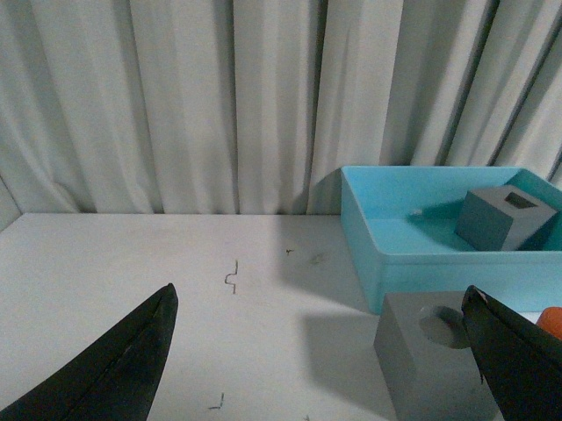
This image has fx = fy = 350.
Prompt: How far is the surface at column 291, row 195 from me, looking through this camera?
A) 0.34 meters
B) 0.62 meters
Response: B) 0.62 meters

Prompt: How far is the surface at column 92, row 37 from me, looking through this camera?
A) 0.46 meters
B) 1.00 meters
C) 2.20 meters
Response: A) 0.46 meters

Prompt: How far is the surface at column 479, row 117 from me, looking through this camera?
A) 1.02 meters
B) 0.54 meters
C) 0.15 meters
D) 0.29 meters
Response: B) 0.54 meters

